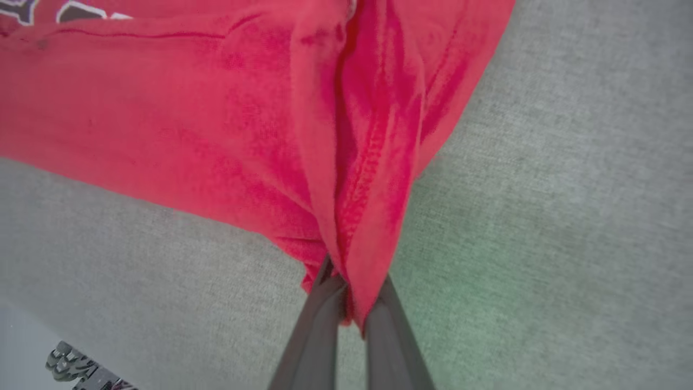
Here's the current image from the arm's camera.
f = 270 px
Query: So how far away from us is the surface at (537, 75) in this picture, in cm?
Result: 10.6 cm
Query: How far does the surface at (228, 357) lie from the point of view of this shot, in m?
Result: 0.147 m
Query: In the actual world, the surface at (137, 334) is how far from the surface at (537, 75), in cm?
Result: 25.2 cm
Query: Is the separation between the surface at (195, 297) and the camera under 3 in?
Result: No
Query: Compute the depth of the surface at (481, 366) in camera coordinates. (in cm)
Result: 11.7 cm
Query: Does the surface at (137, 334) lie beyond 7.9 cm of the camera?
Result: Yes
